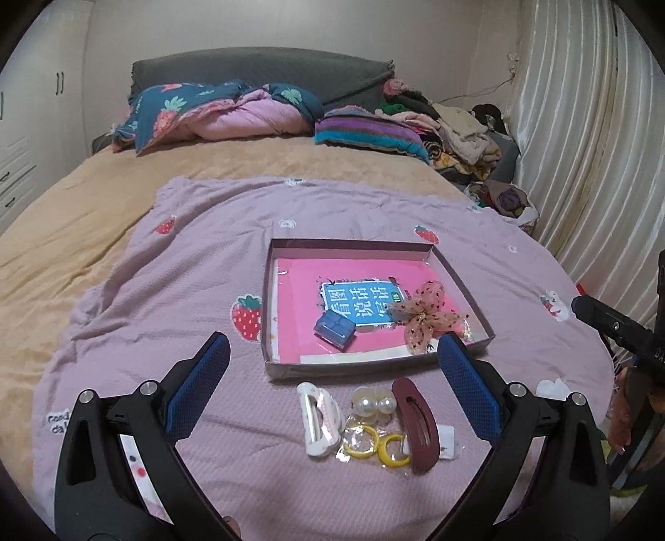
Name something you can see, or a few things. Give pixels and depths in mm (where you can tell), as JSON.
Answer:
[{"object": "maroon hair clip", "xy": [418, 425], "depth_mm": 204}, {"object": "quilt", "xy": [166, 291], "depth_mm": 314}, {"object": "shallow dark box", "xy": [353, 244], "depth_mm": 439}, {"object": "tan sheet", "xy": [83, 208]}, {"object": "small blue case", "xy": [333, 330], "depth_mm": 295}, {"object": "dotted gauze bow", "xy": [424, 318], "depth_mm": 332}]

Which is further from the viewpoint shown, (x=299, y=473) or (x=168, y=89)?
(x=168, y=89)

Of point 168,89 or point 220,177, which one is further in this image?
point 168,89

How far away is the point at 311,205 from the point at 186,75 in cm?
181.0

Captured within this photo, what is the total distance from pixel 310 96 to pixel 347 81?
0.79 meters

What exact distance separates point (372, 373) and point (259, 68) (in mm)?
2060

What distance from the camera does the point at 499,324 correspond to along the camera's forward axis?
14.24 inches

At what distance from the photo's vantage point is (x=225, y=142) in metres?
1.03

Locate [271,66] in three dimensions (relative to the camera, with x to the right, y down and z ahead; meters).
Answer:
(-0.453, -1.486, 1.456)

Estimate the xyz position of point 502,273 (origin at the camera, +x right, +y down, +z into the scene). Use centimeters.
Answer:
(37.9, 1.7, 47.9)

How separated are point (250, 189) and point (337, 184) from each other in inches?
9.71

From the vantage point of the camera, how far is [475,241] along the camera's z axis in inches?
22.22

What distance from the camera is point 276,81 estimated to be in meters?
1.52

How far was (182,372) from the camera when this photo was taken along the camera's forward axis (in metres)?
0.07

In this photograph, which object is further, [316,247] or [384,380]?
[316,247]

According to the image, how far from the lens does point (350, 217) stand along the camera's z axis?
56.0 centimetres

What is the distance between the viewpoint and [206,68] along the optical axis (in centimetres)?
132.4

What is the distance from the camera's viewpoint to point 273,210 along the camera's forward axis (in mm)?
529
